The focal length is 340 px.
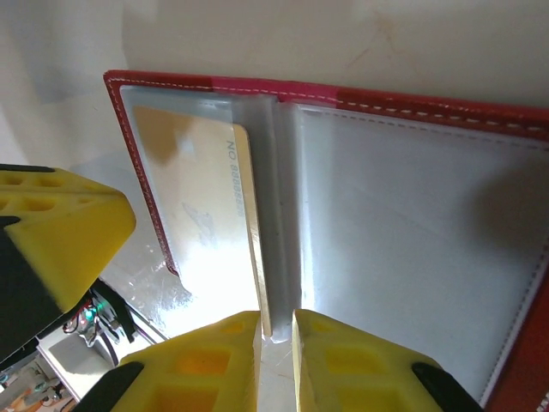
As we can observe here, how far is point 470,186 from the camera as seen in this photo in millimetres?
66

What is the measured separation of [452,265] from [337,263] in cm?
3.0

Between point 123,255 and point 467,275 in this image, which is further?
point 123,255

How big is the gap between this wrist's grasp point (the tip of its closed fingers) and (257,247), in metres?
0.023

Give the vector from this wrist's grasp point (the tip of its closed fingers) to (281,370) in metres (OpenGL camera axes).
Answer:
(0.003, -0.048, -0.074)

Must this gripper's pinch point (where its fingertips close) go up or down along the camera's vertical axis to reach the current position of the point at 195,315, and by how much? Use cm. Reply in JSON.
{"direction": "down", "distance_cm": 3.5}

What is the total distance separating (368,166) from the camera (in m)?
0.076

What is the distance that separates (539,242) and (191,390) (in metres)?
0.069

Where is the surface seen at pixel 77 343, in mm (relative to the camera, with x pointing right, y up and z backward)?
(-315, -222, -539)

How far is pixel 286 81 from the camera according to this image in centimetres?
8.3

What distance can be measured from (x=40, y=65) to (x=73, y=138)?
0.136 feet

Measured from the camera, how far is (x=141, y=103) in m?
0.111

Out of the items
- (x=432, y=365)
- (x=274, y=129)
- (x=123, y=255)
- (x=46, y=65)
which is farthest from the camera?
(x=123, y=255)

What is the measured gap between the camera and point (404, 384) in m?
0.057

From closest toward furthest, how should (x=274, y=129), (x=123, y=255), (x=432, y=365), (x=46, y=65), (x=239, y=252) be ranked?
(x=432, y=365) → (x=274, y=129) → (x=239, y=252) → (x=46, y=65) → (x=123, y=255)

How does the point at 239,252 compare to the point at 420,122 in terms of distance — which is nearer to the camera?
the point at 420,122

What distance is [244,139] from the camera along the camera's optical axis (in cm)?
8.5

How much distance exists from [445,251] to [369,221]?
18 mm

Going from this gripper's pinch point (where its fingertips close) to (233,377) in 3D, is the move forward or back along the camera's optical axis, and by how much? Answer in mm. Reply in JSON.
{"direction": "back", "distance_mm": 35}

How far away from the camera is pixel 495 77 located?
2.25 inches

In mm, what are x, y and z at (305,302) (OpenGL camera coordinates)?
(11, -32, -113)

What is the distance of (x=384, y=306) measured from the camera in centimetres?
9.3

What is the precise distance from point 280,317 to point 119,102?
101 mm

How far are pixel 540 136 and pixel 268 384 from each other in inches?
7.03

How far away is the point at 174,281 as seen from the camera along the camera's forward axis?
205 mm

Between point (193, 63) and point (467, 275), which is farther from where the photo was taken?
point (193, 63)

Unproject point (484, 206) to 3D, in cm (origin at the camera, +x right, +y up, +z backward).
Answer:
(4.2, 0.0, -6.6)
